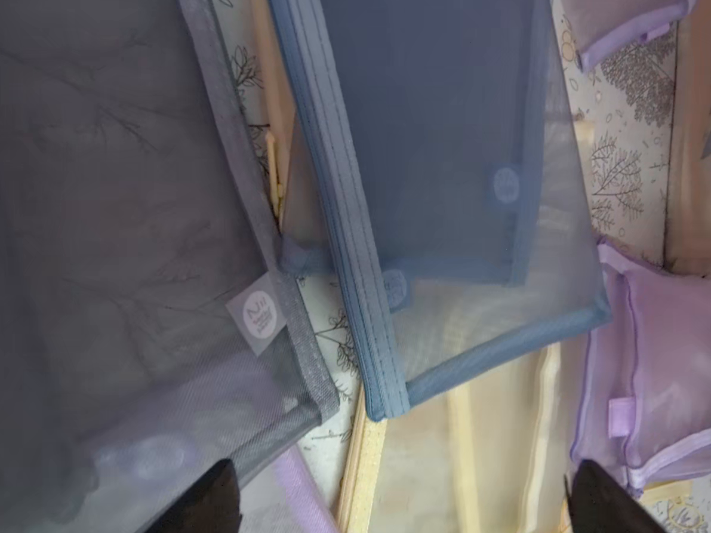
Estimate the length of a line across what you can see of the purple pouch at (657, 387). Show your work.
Actual size: about 12.9 cm
Edge pixels: (639, 490), (677, 277)
Size in the image = sqrt((677 - 639)^2 + (490 - 277)^2) = 216 px
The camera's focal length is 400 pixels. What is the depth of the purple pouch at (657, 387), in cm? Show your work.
Depth = focal length * actual size / size in the image = 400 * 12.9 / 216 = 23.9 cm
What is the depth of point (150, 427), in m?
0.141
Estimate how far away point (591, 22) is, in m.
0.245
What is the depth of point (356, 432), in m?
0.178
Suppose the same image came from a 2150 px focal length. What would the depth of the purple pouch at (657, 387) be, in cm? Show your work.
Depth = focal length * actual size / size in the image = 2150 * 12.9 / 216 = 128.4 cm
